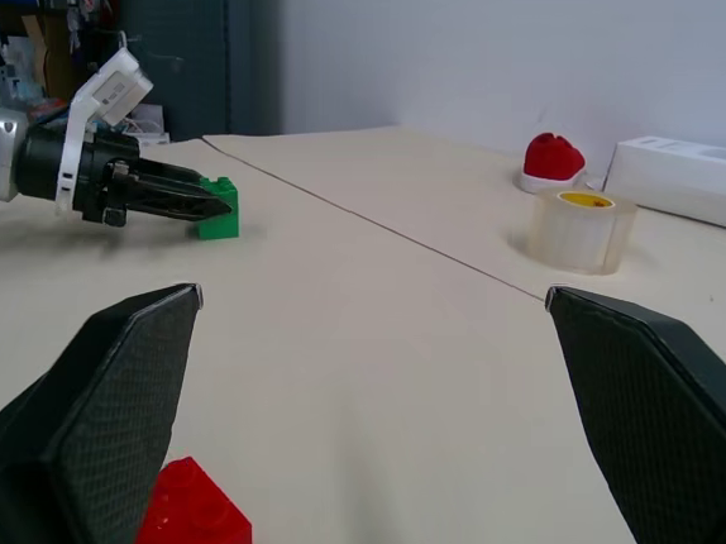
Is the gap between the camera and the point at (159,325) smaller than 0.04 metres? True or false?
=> false
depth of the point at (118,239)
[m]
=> 0.363 metres
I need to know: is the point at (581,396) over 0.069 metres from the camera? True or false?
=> true
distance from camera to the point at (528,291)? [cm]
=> 33.9 centimetres
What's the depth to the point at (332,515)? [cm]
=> 17.0 centimetres
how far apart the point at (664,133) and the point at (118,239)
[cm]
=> 63.6 centimetres
